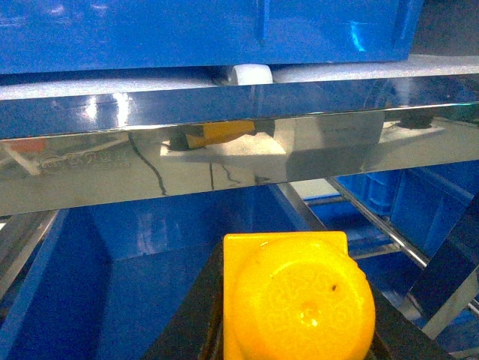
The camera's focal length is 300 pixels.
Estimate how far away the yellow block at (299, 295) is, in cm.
6.5
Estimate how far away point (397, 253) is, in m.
0.739
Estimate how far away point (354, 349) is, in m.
0.060
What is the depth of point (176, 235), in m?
0.626
